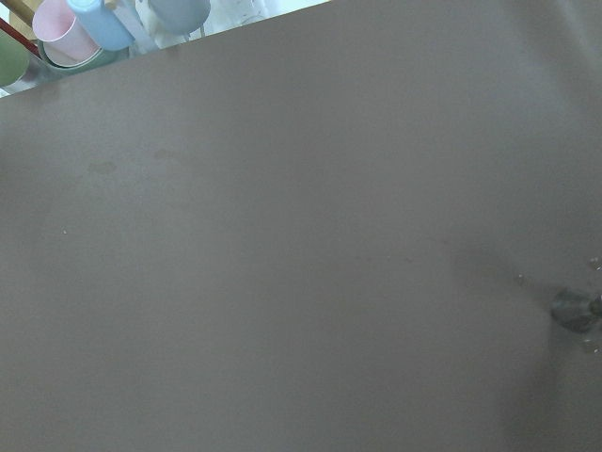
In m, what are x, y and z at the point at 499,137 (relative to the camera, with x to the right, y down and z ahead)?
(0.209, -0.097, 0.462)

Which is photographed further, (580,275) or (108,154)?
(108,154)

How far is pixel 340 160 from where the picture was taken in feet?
1.610

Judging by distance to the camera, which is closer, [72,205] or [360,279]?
[360,279]

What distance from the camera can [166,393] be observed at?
473 millimetres

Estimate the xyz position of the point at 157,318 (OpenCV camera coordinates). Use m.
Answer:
(-0.162, 0.102, 0.493)

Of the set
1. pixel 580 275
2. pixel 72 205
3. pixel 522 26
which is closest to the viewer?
pixel 580 275

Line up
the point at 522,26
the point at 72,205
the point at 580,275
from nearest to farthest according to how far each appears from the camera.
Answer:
the point at 580,275, the point at 522,26, the point at 72,205

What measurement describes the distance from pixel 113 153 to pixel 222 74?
6.67 inches

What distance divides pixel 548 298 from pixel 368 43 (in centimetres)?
34.0

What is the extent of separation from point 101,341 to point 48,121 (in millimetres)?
303

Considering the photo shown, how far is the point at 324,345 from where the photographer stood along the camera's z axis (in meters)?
0.452

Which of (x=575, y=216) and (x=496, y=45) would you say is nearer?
(x=575, y=216)

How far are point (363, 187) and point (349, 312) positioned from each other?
13.5cm

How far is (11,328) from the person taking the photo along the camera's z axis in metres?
0.527

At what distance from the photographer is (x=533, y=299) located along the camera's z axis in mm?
423

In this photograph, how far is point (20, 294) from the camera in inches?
21.03

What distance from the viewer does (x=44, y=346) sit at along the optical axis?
513mm

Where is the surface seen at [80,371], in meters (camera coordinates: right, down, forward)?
(-0.252, 0.163, 0.498)

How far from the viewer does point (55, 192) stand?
556 millimetres

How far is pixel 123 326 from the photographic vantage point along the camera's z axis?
1.638ft

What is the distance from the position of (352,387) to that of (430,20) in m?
0.418

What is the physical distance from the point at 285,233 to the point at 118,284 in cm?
20.6
